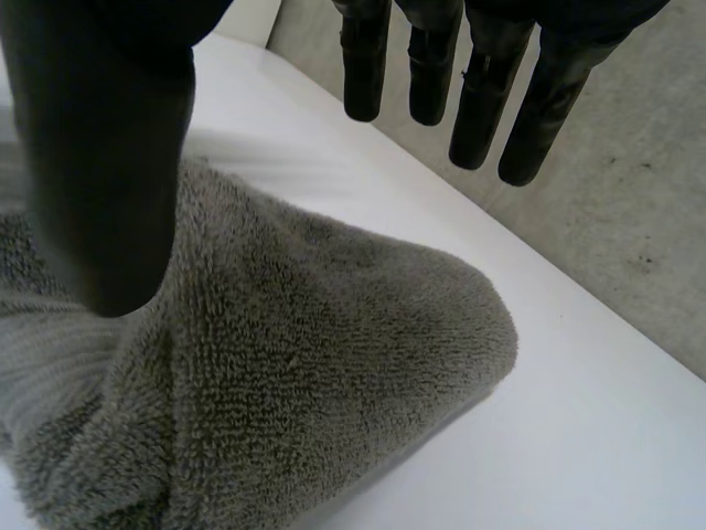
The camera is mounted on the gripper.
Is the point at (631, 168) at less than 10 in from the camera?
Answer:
no
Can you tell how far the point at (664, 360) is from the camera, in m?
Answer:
0.521 m
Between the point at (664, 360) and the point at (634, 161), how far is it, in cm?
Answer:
24.7 cm
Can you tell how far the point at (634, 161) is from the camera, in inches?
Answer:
21.3 in
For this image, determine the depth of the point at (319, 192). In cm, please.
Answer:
44.9 cm
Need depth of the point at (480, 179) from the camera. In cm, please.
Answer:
66.6 cm
